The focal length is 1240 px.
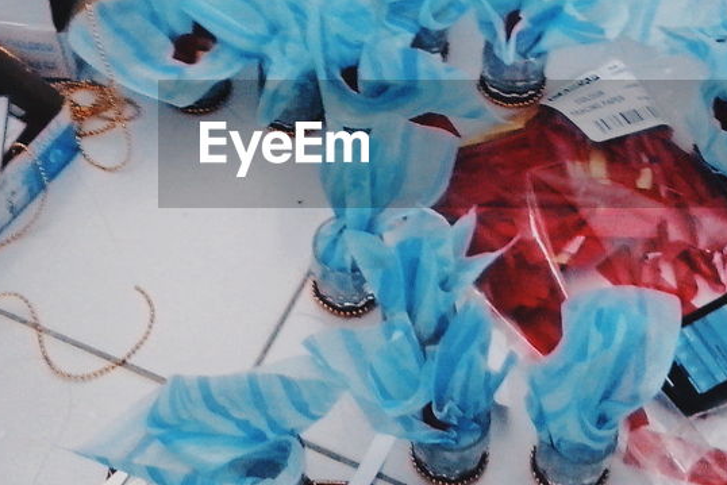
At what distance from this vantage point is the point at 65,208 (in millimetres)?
1159

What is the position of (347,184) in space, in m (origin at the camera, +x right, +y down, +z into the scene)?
(-0.01, -0.05, 1.02)

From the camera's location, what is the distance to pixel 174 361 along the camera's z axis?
1.09 metres

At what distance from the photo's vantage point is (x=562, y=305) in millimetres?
1051

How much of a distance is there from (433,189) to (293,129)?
0.59 feet

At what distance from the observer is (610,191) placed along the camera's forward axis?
113 centimetres

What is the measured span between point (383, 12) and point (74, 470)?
0.47 m

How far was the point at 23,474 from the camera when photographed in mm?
1043

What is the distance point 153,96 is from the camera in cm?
114

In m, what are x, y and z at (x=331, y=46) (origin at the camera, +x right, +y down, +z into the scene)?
(-0.03, -0.17, 1.06)

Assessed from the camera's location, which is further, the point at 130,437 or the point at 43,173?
the point at 43,173

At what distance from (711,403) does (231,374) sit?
39 centimetres

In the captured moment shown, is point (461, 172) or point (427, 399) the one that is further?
point (461, 172)

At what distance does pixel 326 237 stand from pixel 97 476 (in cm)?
27

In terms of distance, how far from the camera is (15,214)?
1.14 m

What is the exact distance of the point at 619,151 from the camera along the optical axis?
1.15 m

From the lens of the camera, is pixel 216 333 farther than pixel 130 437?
Yes

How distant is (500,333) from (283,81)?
290mm

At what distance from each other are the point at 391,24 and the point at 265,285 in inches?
10.2

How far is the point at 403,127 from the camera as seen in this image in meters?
1.02

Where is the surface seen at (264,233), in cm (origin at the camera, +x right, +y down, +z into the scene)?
(-9, -1, 115)
